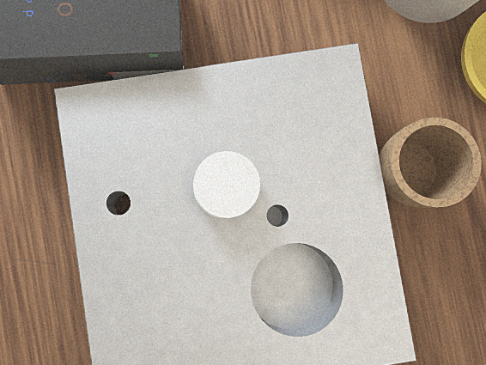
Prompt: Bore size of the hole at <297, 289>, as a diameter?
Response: 5.2 centimetres.

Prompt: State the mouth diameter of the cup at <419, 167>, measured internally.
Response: 4.1 centimetres.

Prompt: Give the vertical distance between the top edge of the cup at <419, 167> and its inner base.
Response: 3.8 centimetres.

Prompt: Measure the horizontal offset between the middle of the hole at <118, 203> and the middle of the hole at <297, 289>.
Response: 11.1 centimetres.

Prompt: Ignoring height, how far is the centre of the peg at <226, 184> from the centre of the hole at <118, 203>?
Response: 6.1 centimetres.

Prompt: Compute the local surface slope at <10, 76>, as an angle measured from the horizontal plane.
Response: 90 deg.

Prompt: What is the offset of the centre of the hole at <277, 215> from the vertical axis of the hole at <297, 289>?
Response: 4.3 centimetres.

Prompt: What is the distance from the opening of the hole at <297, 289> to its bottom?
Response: 2.3 centimetres.

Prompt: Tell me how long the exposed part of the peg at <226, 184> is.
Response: 1.7 centimetres.

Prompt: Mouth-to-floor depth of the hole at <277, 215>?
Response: 2.3 centimetres.

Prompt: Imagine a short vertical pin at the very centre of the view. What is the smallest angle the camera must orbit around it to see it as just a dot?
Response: 7 deg.

